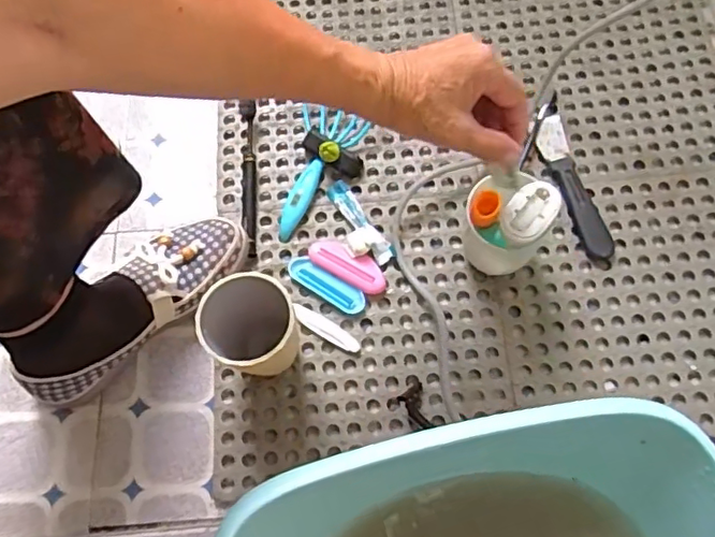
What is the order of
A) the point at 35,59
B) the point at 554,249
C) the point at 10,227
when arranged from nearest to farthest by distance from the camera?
the point at 35,59 → the point at 10,227 → the point at 554,249

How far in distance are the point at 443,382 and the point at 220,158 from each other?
0.345 m

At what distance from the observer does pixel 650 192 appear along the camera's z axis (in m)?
0.656

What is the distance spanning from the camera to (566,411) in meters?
0.379

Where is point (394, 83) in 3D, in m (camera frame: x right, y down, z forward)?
(0.024, -0.121, 0.402)

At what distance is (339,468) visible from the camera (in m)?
0.364

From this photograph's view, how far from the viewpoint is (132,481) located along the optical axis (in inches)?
22.82

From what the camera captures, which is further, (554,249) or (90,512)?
(554,249)

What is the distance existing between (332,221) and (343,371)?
0.526 ft

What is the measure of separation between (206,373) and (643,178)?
1.649ft

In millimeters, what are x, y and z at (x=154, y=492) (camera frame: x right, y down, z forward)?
(-190, 209, 573)

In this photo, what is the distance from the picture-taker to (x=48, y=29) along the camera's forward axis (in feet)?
0.831

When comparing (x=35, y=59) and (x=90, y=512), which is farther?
(x=90, y=512)

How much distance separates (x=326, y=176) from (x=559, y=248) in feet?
0.846

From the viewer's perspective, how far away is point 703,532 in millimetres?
384

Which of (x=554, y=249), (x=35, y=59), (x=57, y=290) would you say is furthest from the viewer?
(x=554, y=249)

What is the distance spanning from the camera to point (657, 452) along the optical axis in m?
0.388

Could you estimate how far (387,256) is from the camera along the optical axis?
2.089ft

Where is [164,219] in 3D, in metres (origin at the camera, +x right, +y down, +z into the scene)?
(-0.211, -0.053, 0.673)

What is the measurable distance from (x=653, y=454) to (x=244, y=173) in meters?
0.459

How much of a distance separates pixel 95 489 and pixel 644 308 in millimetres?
561

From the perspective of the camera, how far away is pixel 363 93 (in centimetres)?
39.6

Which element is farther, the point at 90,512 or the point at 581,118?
the point at 581,118
